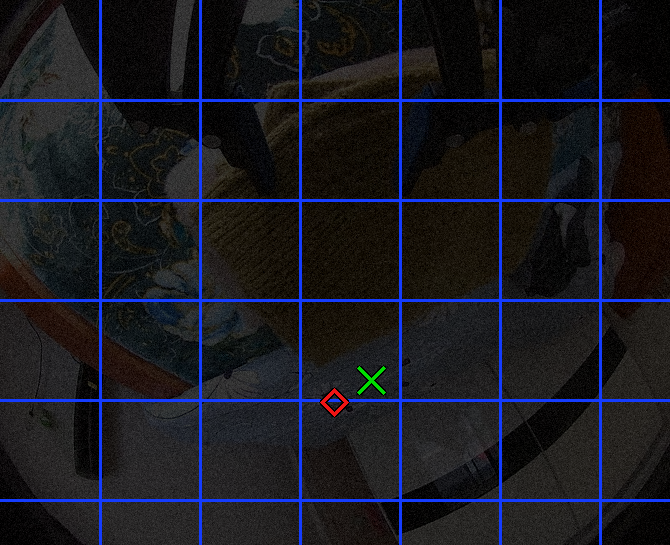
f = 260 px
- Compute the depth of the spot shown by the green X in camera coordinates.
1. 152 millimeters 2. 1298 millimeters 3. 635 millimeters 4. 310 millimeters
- 3
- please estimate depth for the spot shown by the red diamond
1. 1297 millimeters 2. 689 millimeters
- 2
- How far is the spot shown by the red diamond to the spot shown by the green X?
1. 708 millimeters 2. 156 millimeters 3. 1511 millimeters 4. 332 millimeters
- 2
